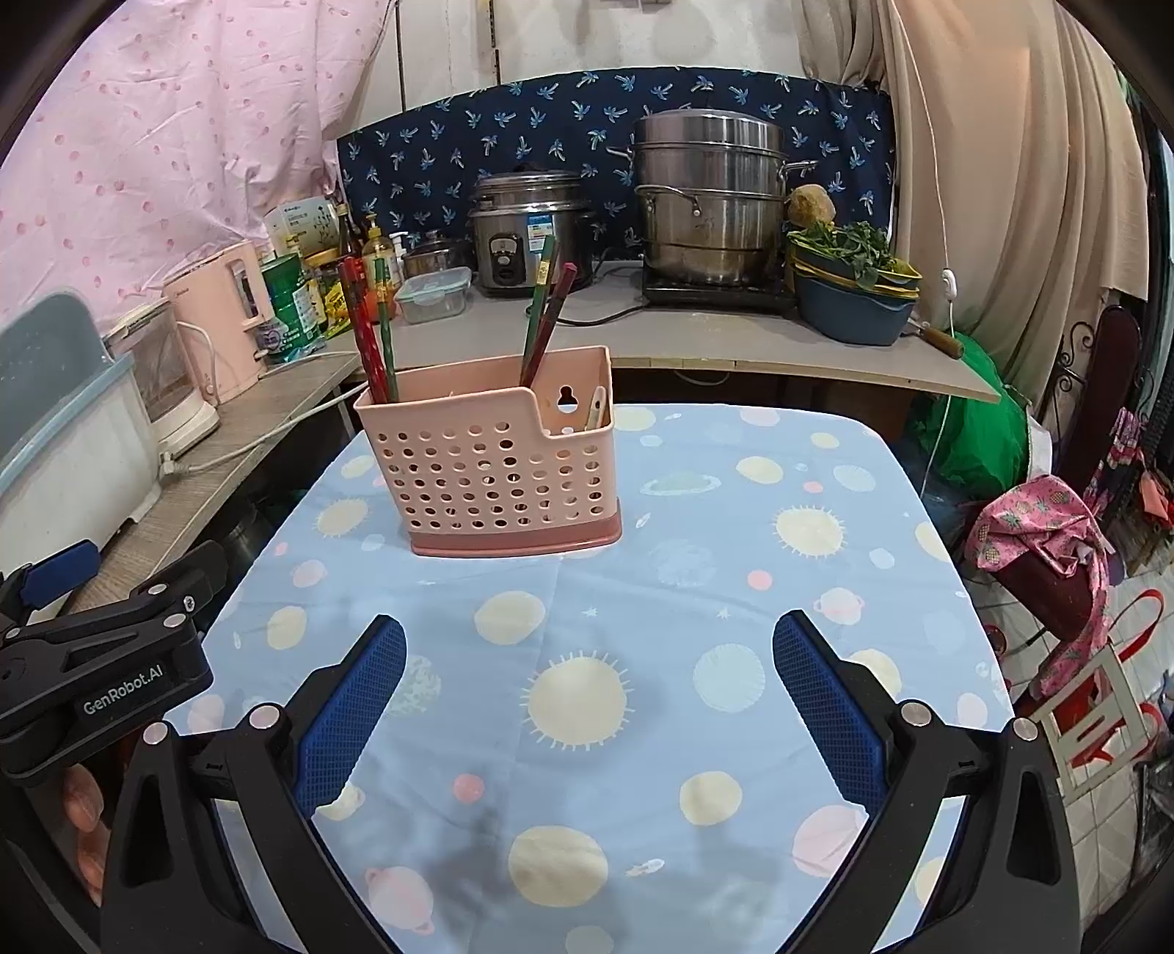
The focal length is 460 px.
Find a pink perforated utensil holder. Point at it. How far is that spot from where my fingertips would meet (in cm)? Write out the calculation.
Where the fingertips would meet: pixel (594, 618), depth: about 12.9 cm
Pink perforated utensil holder: pixel (491, 465), depth: about 31.7 cm
Ahead = object depth - fingertip depth = 31.7 - 12.9 = 18.8 cm
Right of the fingertips: about -7.1 cm
Down from the fingertips: about -5.6 cm
Straight-line distance = sqrt(ahead^2 + right^2 + down^2) = sqrt(18.8^2 + (-7.1)^2 + (-5.6)^2) = 20.9 cm
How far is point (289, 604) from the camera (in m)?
0.334
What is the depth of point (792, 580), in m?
0.320
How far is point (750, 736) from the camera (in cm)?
23.1
